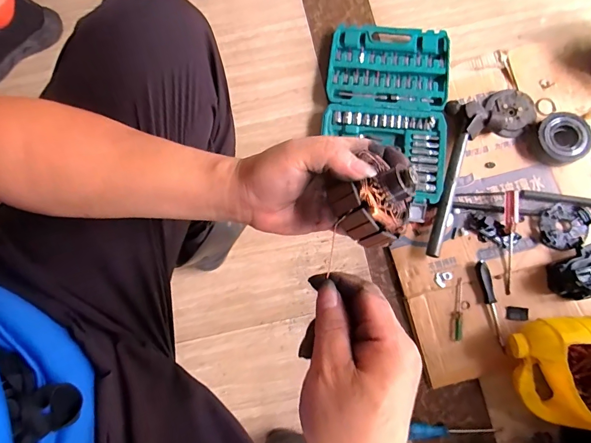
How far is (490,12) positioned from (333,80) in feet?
1.385

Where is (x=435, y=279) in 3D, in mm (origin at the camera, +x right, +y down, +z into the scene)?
(272, 114, 719)

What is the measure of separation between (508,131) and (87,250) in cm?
80.6

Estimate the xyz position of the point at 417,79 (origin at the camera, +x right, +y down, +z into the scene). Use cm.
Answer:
(26.2, -30.7, 79.6)

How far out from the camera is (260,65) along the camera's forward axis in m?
0.857

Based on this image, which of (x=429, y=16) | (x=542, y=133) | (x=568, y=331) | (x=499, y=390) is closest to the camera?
(x=568, y=331)

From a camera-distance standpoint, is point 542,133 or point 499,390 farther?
point 542,133

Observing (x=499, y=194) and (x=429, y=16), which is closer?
(x=499, y=194)

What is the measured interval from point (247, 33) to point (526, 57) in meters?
0.633

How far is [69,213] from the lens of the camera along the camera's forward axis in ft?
1.066

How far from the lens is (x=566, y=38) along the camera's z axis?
83.3cm

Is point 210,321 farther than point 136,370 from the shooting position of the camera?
Yes

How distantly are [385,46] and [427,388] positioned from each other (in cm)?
72.1

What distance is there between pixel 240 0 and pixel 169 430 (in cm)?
90.3

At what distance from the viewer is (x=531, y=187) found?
76.6cm

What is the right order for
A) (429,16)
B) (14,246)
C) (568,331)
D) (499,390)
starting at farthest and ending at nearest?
(429,16) > (499,390) > (568,331) > (14,246)

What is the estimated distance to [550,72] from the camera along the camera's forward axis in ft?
2.654

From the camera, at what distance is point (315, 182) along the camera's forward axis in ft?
1.033

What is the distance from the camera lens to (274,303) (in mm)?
749

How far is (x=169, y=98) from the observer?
346mm

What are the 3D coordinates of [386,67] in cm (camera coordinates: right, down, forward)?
(19.9, -33.9, 81.2)

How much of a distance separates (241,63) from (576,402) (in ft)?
3.018

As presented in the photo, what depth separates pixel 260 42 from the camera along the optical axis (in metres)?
0.866
